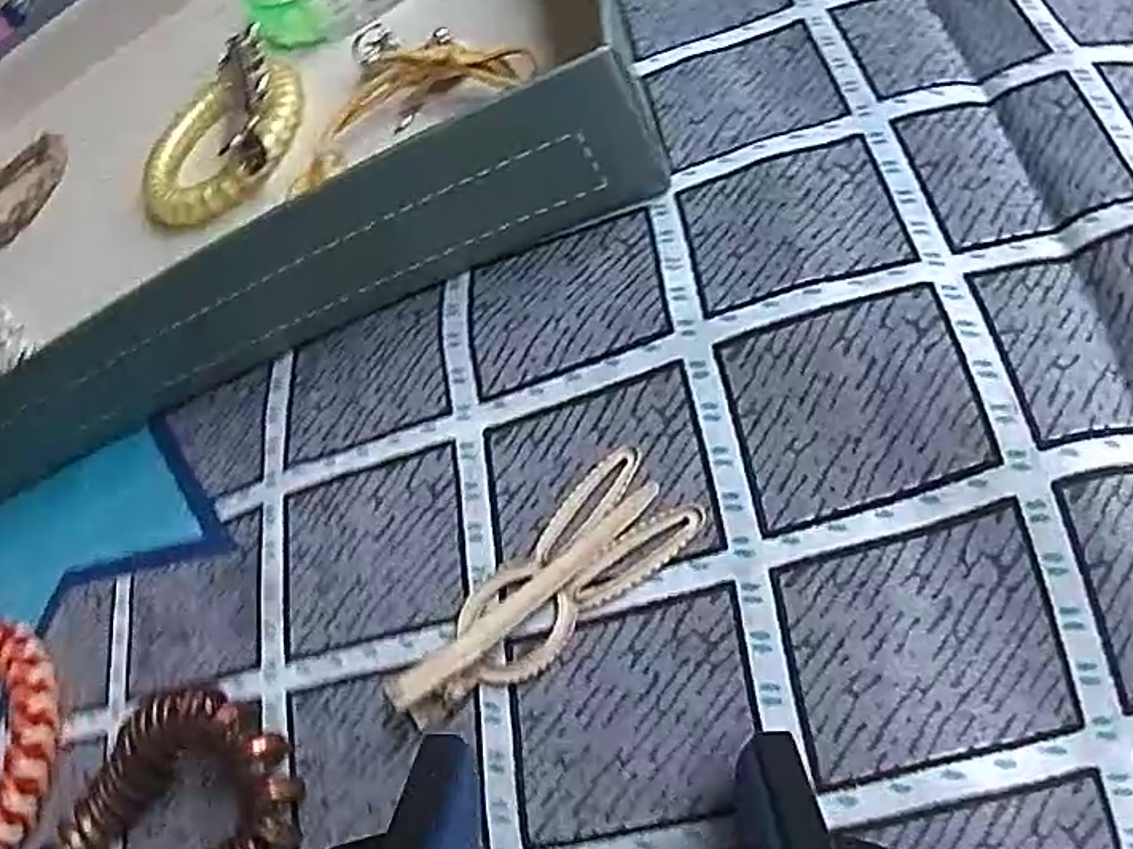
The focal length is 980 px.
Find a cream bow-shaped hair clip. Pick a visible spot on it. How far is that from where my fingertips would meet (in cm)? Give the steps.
Where the fingertips would meet: at (607, 789), depth ≈ 12.9 cm
Cream bow-shaped hair clip: at (564, 588), depth ≈ 15.3 cm
Ahead = object depth − fingertip depth = 15.3 − 12.9 = 2.4 cm
Right of the fingertips ≈ -0.6 cm
Down from the fingertips ≈ -2.6 cm
Straight-line distance = √(ahead² + right² + down²) = √(2.4² + (-0.6)² + (-2.6)²) = 3.6 cm
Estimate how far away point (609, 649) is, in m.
0.146
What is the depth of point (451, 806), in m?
0.103
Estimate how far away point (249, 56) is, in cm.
23.1
